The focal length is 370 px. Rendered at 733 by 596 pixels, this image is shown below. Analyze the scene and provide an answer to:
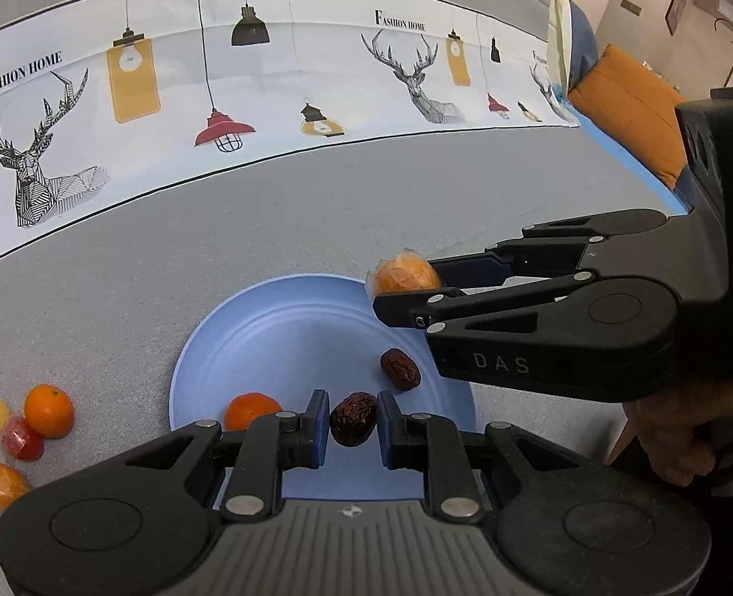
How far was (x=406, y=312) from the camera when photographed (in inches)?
6.98

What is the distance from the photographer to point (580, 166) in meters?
0.672

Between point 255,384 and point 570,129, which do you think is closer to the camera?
point 255,384

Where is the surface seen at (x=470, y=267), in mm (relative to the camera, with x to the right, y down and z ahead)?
(57, -17, 196)

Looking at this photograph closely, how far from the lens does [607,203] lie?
592 mm

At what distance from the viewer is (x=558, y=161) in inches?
25.45

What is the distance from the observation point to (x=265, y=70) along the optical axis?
421mm

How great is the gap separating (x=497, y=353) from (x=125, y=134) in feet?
1.471

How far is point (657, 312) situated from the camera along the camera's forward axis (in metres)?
0.080

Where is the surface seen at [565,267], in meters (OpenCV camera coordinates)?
(0.100, -0.016, 0.164)

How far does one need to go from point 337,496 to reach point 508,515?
0.559ft

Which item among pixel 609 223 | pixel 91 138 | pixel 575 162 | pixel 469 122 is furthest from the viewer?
pixel 575 162

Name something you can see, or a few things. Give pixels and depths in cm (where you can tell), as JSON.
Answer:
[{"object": "red wrapped fruit", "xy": [21, 438]}, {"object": "bare orange", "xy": [253, 409]}, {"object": "blue plate", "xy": [277, 335], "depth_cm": 25.5}, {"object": "dark red date", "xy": [353, 418], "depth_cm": 14.0}, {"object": "wrapped orange", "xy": [0, 485]}]

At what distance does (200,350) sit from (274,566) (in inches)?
7.81

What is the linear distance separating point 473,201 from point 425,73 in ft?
1.109

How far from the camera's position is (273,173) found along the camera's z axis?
38.4 centimetres

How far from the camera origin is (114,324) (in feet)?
0.758

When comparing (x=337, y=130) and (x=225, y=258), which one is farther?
(x=337, y=130)
